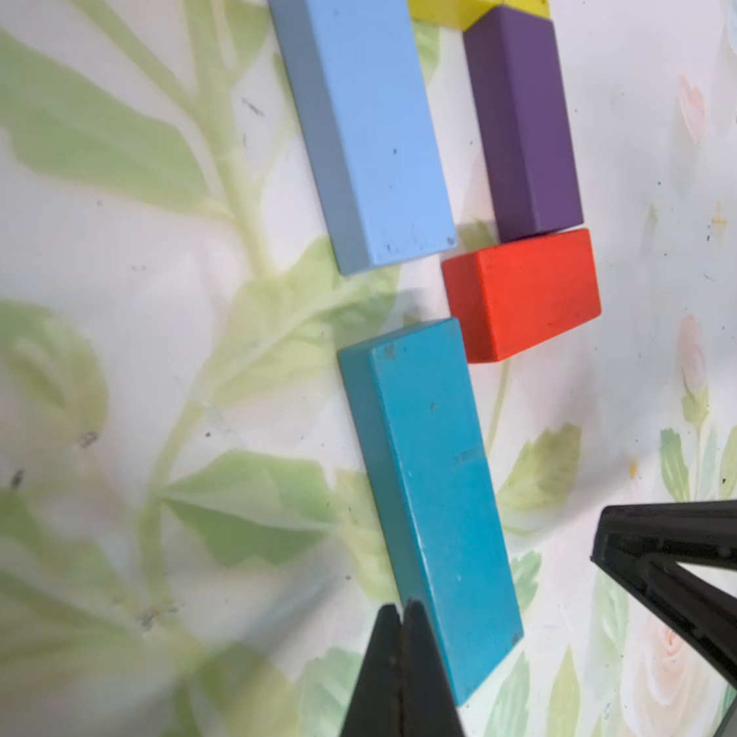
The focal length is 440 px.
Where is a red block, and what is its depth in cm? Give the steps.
Location: (522, 290)
Endpoints: (512, 242), (538, 343)
Apparent size = sqrt((538 - 512)^2 + (343 - 242)^2) = 104 px
Physical size ≈ 2.9 cm
Distance = focal length * physical size / apparent size = 440 * 2.9 / 104 = 12.3 cm
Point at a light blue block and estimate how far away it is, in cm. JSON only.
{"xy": [347, 42], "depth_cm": 9.6}
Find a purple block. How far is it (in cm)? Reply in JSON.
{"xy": [509, 42], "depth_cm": 12.9}
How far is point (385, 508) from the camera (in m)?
0.113
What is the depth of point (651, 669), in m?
0.211
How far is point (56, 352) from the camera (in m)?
0.075
